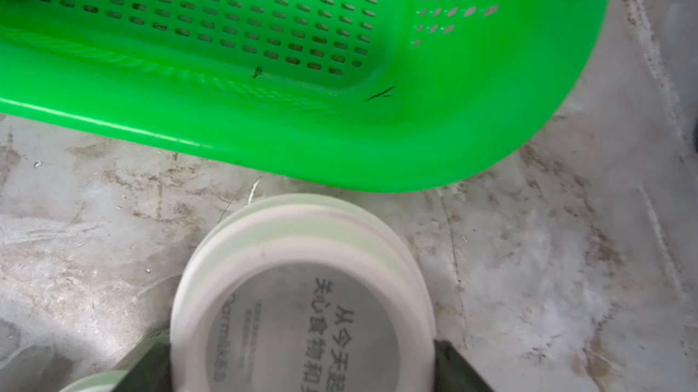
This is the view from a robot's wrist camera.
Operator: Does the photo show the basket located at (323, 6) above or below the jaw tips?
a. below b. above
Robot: b
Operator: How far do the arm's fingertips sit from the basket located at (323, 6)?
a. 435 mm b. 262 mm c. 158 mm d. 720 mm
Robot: c
